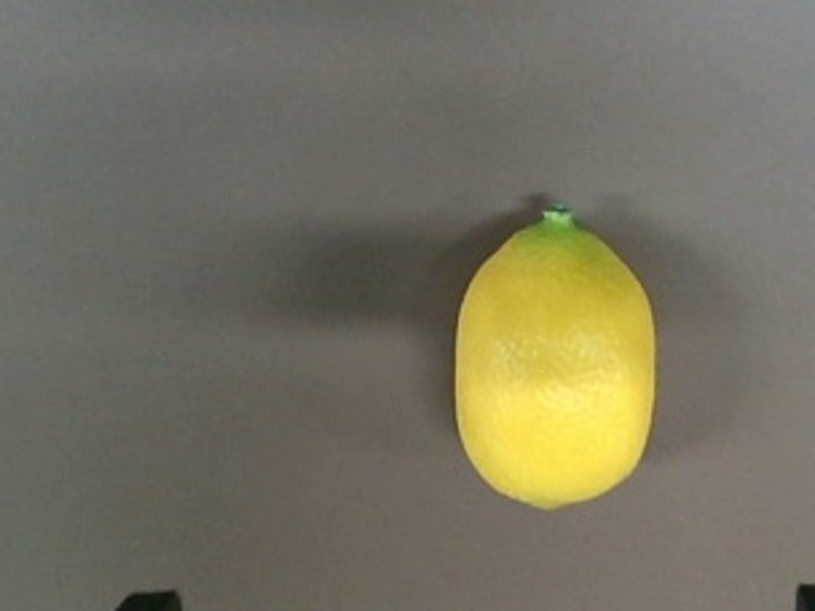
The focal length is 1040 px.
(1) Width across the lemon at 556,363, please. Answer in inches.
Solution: 2.3
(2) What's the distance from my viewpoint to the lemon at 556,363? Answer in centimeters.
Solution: 29.0
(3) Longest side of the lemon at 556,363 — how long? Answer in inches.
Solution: 3.6
